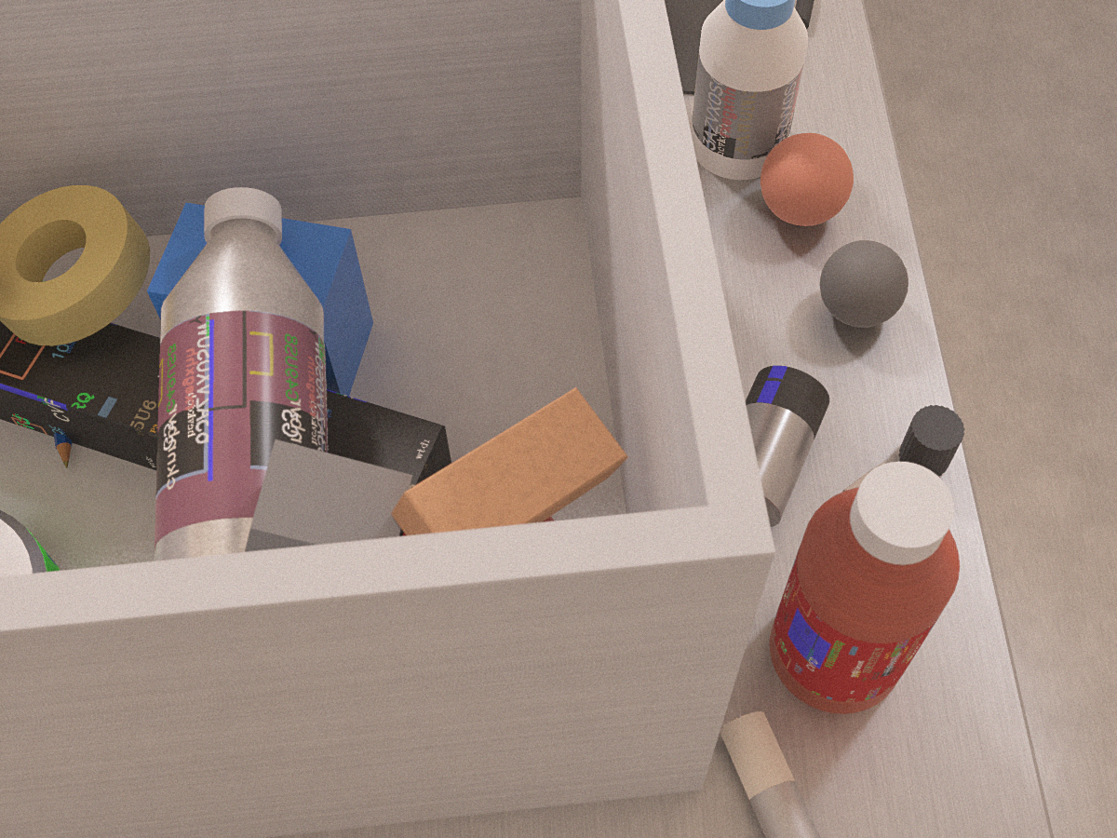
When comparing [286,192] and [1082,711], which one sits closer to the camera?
[286,192]

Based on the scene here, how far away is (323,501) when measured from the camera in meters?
0.42

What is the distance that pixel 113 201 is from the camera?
0.56 metres

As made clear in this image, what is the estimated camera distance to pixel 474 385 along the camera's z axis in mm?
594

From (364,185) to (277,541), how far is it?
252mm

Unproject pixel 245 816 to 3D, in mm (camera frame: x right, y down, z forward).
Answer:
(-110, 140, 471)

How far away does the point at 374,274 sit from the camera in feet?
2.05

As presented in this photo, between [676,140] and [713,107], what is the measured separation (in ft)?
0.82

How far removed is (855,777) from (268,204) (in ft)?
1.04

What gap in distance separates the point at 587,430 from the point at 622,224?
7.6cm

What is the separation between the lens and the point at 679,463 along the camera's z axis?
0.37 m

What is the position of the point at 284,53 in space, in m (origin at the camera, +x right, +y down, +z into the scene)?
(-0.112, -0.149, 0.547)

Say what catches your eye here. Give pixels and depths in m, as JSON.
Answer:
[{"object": "block", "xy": [323, 500], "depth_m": 0.423}, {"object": "battery", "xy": [784, 429], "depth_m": 0.547}]

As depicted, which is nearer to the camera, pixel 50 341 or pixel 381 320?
pixel 50 341

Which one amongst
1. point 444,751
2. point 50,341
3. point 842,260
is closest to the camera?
point 444,751

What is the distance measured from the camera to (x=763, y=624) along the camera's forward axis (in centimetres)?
54.0

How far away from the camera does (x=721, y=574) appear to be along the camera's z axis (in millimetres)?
325

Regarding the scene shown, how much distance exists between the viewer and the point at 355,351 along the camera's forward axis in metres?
0.59
